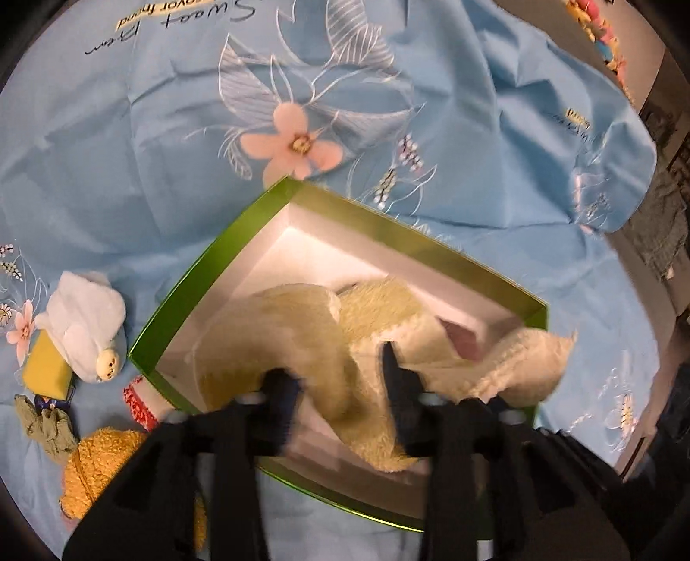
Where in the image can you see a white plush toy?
[86,319]

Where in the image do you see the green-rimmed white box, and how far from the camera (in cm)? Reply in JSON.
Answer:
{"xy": [206, 267], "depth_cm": 18.4}

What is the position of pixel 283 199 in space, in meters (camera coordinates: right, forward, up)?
(-0.061, 0.246, 0.081)

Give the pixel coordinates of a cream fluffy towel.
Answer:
(328, 345)

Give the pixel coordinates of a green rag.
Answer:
[48, 427]

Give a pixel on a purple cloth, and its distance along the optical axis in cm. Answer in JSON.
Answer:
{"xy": [463, 341], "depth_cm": 20.8}

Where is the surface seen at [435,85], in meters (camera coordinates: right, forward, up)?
(0.087, 0.194, 0.190)

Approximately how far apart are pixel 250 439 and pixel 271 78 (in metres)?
0.228

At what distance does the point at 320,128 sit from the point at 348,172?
0.062 meters

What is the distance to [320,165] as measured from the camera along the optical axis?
22.4 centimetres

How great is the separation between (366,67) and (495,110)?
15.3 centimetres

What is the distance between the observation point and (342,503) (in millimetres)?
109

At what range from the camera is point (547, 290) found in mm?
305

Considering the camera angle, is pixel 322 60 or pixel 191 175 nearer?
pixel 322 60

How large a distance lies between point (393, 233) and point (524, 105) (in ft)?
0.947

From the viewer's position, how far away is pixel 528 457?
5.2 centimetres

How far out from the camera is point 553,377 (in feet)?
0.387

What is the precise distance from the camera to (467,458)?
5.2 centimetres

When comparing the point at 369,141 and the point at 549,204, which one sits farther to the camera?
the point at 549,204

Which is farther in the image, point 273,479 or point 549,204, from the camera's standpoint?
point 549,204

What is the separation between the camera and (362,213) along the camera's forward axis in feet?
0.743

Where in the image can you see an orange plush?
(94, 465)

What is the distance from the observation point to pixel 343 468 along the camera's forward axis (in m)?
0.173
